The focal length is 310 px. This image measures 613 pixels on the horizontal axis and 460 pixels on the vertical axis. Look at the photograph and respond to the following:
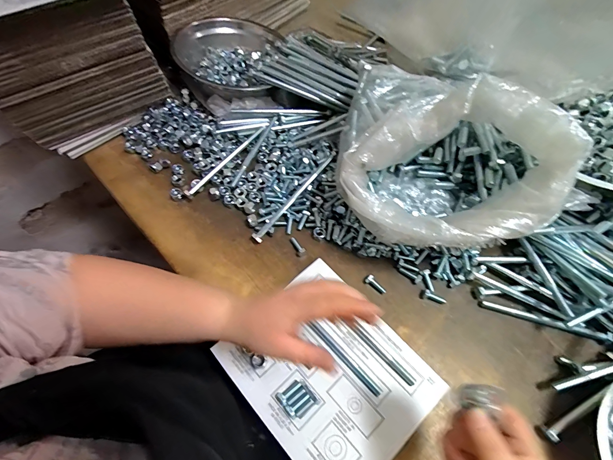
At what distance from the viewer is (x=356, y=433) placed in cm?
34.0

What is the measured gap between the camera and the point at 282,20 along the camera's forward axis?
0.715 meters

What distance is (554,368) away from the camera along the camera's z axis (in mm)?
385

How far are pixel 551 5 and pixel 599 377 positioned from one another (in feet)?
1.481

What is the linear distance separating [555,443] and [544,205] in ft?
0.855

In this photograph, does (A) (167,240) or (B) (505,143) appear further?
(A) (167,240)

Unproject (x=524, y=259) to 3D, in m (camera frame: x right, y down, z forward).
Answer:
(0.297, 0.041, 0.428)

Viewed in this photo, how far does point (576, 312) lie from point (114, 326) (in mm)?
517

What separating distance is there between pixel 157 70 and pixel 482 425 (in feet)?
2.008

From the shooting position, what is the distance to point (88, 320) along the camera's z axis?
0.861 feet

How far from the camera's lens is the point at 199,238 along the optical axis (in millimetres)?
451

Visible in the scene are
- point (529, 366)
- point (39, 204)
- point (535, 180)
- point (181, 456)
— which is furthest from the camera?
point (39, 204)

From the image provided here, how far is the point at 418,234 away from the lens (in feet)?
1.119

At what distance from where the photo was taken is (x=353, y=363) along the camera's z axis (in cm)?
37.4

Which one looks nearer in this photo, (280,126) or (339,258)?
(339,258)

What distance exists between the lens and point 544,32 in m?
0.432

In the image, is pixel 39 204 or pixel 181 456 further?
pixel 39 204

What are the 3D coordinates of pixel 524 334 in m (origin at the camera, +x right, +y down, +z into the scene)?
(0.282, 0.136, 0.405)

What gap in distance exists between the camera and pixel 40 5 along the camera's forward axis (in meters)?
0.344

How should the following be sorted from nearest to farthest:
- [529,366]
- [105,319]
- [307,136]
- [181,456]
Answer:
[181,456] → [105,319] → [529,366] → [307,136]

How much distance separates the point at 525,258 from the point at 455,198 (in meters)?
0.124

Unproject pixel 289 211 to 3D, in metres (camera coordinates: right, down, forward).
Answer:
(-0.027, -0.028, 0.463)

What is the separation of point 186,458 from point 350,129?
39.7 cm
